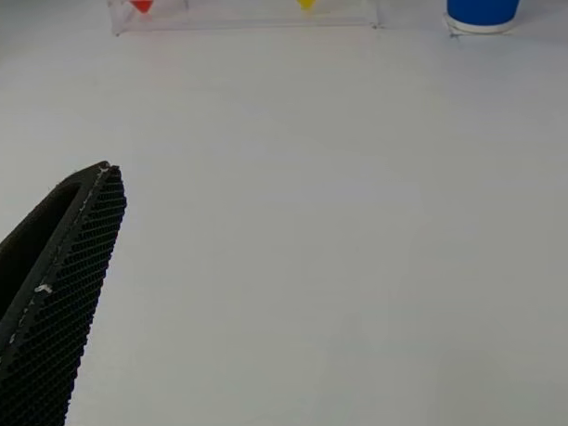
Query: Depth estimate for the table at (309,230), please.
A. 3 inches B. 7 inches C. 13 inches
Result: C
Query: quick q: the spot at pixel (141,255) farther from cam than the spot at pixel (133,77)?
A. Yes B. No
Result: B
Query: From the camera's point of view, is the spot at pixel (348,32) more than 8 inches away?
A. Yes B. No
Result: A
Query: 20 inches — is the spot at pixel (395,210) closer than that to the camera?
A. No B. Yes
Result: B
